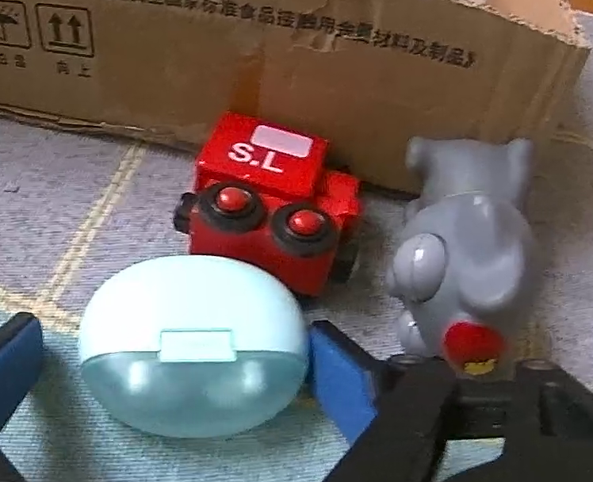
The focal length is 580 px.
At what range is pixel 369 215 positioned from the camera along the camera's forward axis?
20.4cm

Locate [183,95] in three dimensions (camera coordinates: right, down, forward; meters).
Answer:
(-0.036, -0.047, 0.186)

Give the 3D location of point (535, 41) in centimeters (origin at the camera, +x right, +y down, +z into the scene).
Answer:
(7.0, -5.4, 15.3)

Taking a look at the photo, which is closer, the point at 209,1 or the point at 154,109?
the point at 209,1

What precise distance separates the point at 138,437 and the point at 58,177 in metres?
0.098

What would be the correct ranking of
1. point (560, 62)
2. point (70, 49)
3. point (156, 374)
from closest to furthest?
point (156, 374)
point (560, 62)
point (70, 49)

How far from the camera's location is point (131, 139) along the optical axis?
0.208 metres

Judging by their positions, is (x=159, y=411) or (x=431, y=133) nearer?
(x=159, y=411)

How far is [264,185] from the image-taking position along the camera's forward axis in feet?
0.549

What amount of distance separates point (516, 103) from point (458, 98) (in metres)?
0.019

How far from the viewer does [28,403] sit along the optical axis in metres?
0.141

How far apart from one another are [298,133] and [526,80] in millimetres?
74

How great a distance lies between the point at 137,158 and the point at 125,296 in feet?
0.288

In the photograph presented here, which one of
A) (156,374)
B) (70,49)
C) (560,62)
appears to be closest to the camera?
(156,374)

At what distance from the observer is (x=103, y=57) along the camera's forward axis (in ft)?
0.583

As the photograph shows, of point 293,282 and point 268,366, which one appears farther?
point 293,282

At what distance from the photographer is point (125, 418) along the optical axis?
0.131 metres

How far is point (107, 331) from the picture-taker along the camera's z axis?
0.403ft

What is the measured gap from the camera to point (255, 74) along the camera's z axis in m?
0.176

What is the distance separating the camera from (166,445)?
143 millimetres

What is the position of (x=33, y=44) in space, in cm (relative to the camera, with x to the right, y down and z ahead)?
(-8.7, -6.6, 17.7)

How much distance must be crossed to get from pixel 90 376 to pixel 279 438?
0.175ft

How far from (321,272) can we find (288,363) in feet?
0.131
